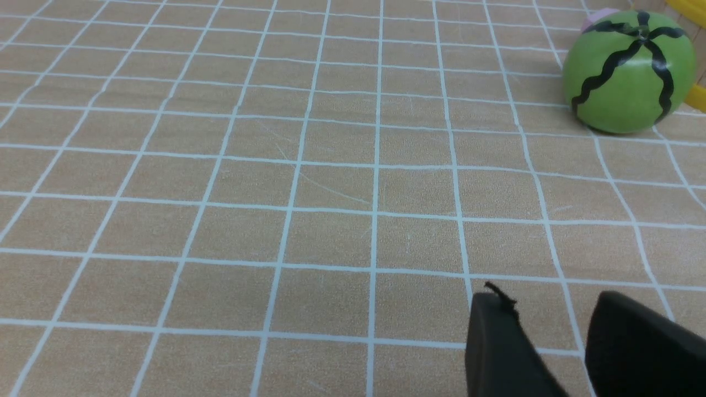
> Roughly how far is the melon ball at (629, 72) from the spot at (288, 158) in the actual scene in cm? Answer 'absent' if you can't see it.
roughly 21.4 cm
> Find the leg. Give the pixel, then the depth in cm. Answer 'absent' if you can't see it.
absent
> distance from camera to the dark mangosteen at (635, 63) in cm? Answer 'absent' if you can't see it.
absent
